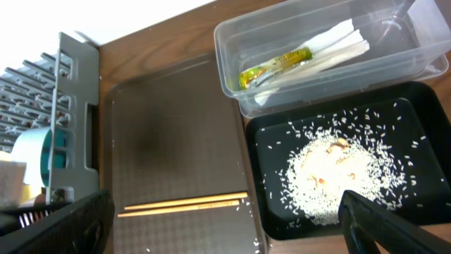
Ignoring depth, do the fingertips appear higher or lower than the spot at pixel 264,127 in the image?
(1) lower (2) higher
1

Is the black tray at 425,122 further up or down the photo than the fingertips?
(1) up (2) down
1

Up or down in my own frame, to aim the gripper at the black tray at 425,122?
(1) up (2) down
2

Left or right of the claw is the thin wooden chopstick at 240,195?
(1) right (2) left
1

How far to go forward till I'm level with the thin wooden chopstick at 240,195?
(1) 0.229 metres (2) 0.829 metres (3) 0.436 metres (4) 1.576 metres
1

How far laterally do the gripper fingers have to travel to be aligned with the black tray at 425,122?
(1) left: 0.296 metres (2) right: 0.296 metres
2

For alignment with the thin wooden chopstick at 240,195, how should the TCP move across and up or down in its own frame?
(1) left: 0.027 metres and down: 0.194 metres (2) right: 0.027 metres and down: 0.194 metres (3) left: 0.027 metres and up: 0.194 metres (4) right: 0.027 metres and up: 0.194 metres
2

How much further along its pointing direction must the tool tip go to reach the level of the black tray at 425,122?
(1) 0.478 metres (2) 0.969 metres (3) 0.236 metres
3

